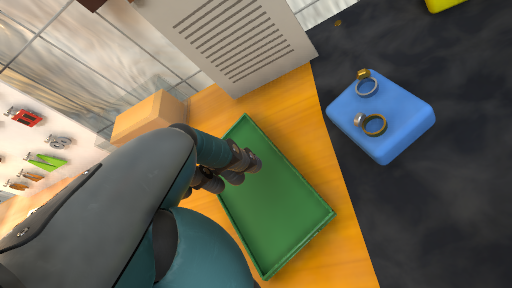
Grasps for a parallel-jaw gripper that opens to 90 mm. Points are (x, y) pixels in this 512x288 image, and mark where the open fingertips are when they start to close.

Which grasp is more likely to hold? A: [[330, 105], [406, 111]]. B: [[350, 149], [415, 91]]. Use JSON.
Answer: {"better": "B", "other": "finger_hits_object"}

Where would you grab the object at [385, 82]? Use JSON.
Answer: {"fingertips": [[344, 147], [411, 85]]}

